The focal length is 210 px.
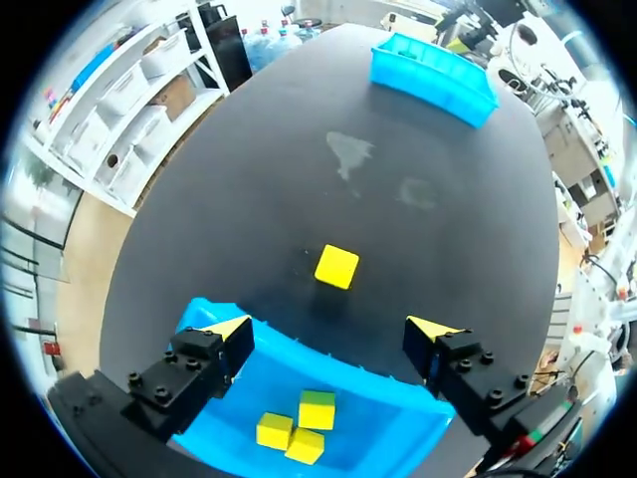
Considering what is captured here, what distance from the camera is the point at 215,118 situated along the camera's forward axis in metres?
0.263

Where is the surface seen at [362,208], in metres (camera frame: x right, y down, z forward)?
(0.037, -0.037, 0.221)

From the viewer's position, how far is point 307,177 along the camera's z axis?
231 millimetres

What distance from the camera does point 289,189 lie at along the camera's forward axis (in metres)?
0.227

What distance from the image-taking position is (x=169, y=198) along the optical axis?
22.5cm

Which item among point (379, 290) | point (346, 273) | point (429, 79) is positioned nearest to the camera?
point (346, 273)

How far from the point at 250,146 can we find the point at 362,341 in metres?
0.268

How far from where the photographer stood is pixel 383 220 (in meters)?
0.218

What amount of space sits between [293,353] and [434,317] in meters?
0.149

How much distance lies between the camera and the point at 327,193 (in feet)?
0.740

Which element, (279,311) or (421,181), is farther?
(421,181)

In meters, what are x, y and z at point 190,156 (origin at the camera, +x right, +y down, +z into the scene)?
(-0.204, -0.128, 0.243)

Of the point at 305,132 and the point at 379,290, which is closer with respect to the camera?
the point at 379,290

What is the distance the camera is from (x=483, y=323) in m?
0.186

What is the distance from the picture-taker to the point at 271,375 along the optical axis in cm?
17.4

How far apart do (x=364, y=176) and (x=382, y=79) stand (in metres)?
0.217

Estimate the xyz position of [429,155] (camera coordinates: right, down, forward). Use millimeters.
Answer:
(137, -118, 242)

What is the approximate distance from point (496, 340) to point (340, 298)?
21.2 cm

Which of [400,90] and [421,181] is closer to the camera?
[421,181]

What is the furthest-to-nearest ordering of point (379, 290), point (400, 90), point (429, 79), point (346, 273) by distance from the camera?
1. point (400, 90)
2. point (429, 79)
3. point (379, 290)
4. point (346, 273)

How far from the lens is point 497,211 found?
8.79 inches

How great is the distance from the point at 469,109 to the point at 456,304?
12.18 inches

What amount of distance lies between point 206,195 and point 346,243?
18.1 cm
